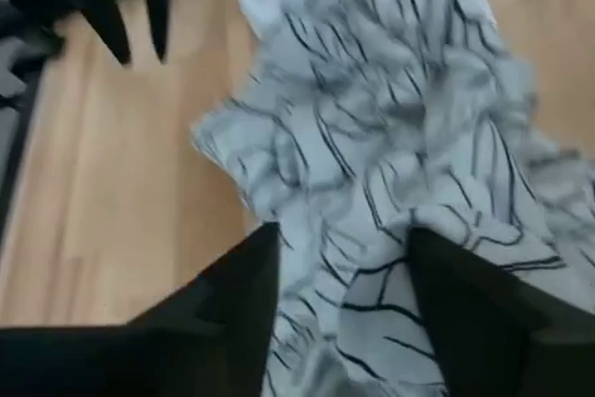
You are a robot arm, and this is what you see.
gripper lateral delta to the grey-white patterned cloth near (x=373, y=140) ... 2.0 cm to the right
remaining stroke from the gripper tips to the grey-white patterned cloth near (x=373, y=140) ... 8.8 cm
